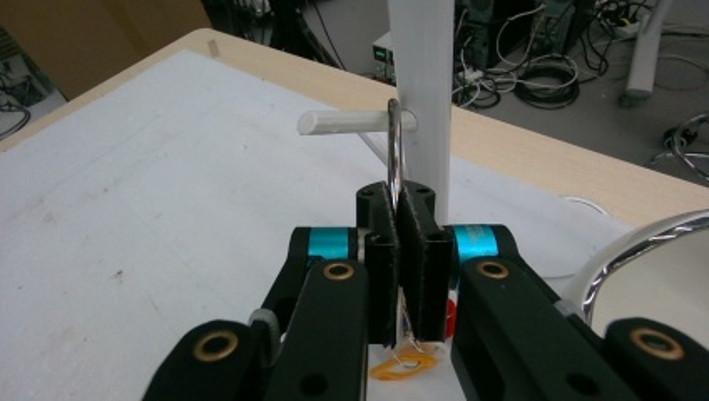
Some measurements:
distance from camera to the spot at pixel <186, 324> (centimetres)?
25.1
Distance from camera: which is greater, the upright white stand @ <423, 82> or the spot at pixel <89, 52>?
spot at pixel <89, 52>
Camera distance of the spot at pixel <181, 234> (centimetres)?
30.5
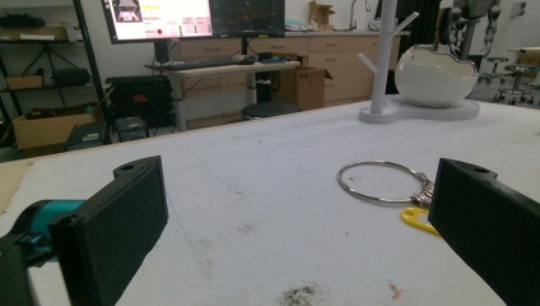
distance from camera to the spot at pixel <262, 212> (centimetres)?
23.5
Distance from camera: which is greater, the spot at pixel <385, 175> or the yellow tag @ <418, 218>?
spot at pixel <385, 175>
Camera distance of the spot at pixel <182, 158> (centimetres)?
34.9
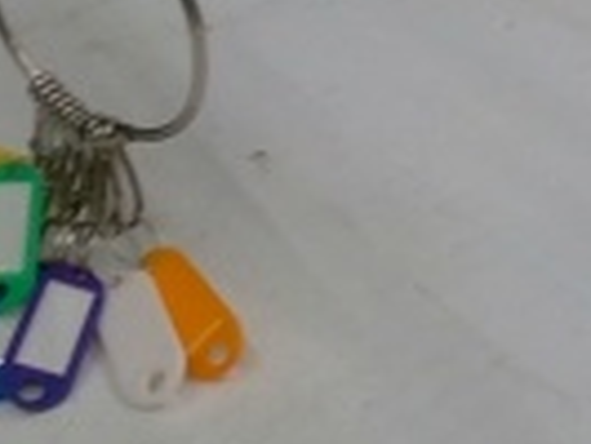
distance from camera to the spot at pixel <495, 179> (centimetres)?
35.6
Distance from camera: which is greater, the spot at pixel <291, 241> or the spot at pixel <344, 77>?
spot at pixel <344, 77>
Camera distance of the spot at pixel <486, 91> (centimetres)?
40.8
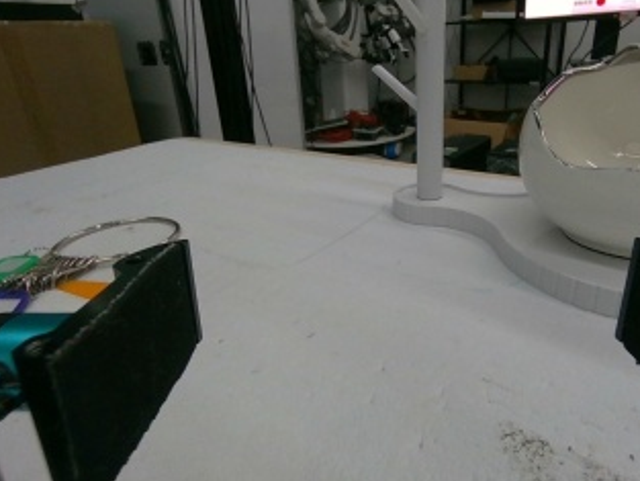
distance from camera to the spot at pixel <352, 146> (centimetres)?
299.6
Distance from camera: which is greater, the spot at pixel <364, 44> or the spot at pixel <555, 260>?
spot at pixel <364, 44>
Camera distance of the spot at pixel <125, 107> (centimetres)?
200.8
